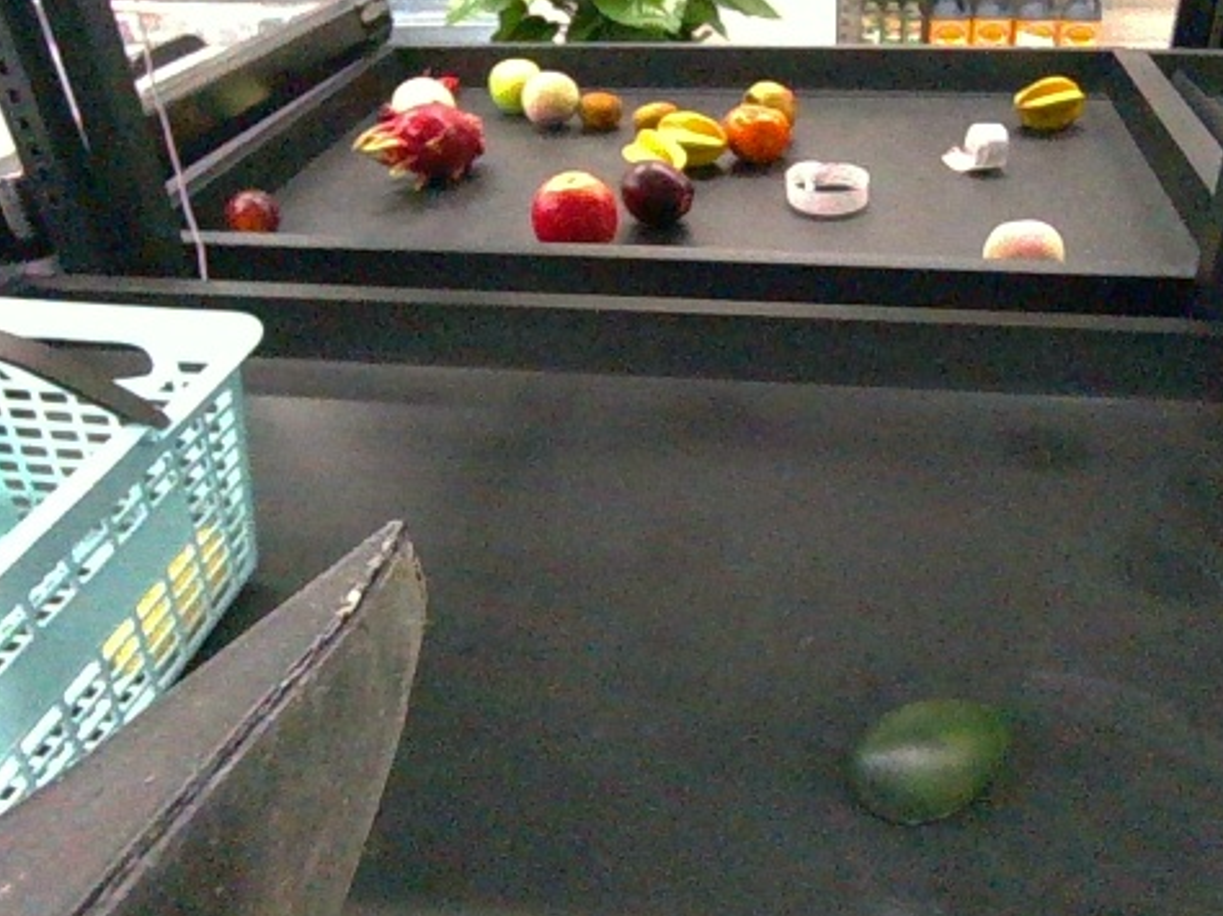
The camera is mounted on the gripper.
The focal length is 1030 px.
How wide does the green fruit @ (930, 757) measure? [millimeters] 80 millimeters
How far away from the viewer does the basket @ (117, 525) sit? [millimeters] 529 millimeters
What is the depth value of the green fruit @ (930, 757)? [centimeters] 52.8 centimeters
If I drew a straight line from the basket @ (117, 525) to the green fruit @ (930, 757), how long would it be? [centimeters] 43.8 centimeters
